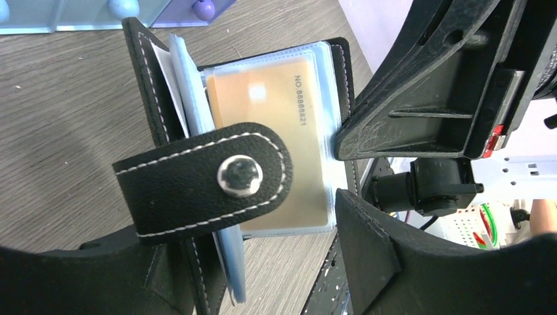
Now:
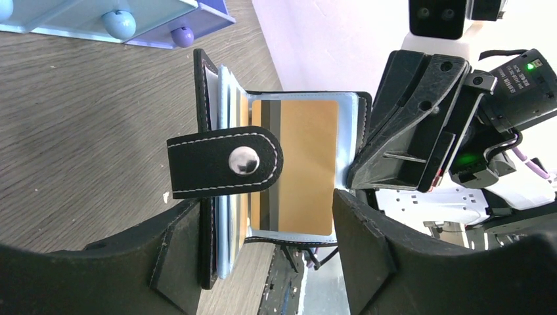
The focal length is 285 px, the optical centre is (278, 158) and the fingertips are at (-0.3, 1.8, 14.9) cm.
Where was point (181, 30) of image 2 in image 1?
[199, 3]
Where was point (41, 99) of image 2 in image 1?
[69, 87]
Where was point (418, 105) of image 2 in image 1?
[444, 39]
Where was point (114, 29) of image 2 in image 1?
[116, 13]
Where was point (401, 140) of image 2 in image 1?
[423, 92]
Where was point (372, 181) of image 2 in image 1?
[379, 149]
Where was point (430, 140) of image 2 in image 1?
[479, 85]
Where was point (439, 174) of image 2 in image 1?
[500, 133]
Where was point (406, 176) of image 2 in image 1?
[447, 139]
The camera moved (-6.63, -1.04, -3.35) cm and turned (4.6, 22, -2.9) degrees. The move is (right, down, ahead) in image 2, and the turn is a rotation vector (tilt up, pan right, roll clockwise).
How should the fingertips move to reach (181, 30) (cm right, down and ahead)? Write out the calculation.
Same point in image 1: (199, 3)
Lens distortion: small
Corrected for the turn = (199, 3) rotated by (-4.6, -22, 2.9) degrees = (76, -3)
Parallax in x = 76 - 181 = -105 px
Pixels from centre = 76 - 278 = -202 px
Depth = (focal length * move right - pixels from centre * move ahead) / parallax = (285 * (-6.63) - (-202) * (-3.35)) / (-105) = (-1889.55 - 676.7) / (-105) = -2566.25 / (-105) = 24.4 cm
Right of the camera = (x - centre x) * depth / focal length = (181 - 278) * 24.4 / 285 = -8.3 cm
Down from the camera = (y - centre y) * depth / focal length = (30 - 158) * 24.4 / 285 = -11.0 cm
Offset = (right, down, depth) - fingertips = (-8.3, -11.0, 24.4) - (-0.3, 1.8, 14.9) = (-8.0, -12.8, 9.5) cm
Is that point where the fingertips would close? no
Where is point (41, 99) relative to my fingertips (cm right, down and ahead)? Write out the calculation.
Same point in image 1: (69, 87)
Lens distortion: small
Corrected for the turn = (69, 87) rotated by (-4.6, -22, 2.9) degrees = (-165, 62)
Parallax in x = -165 - 41 = -206 px
Pixels from centre = -165 - 278 = -443 px
Depth = (focal length * move right - pixels from centre * move ahead) / parallax = (285 * (-6.63) - (-443) * (-3.35)) / (-206) = (-1889.55 - 1484.05) / (-206) = -3373.6 / (-206) = 16.4 cm
Right of the camera ≈ -13.9 cm
Down from the camera ≈ -3.4 cm
Offset = (right, down, depth) - fingertips = (-13.9, -3.4, 16.4) - (-0.3, 1.8, 14.9) = (-13.6, -5.2, 1.5) cm
Is that point where the fingertips would close? no
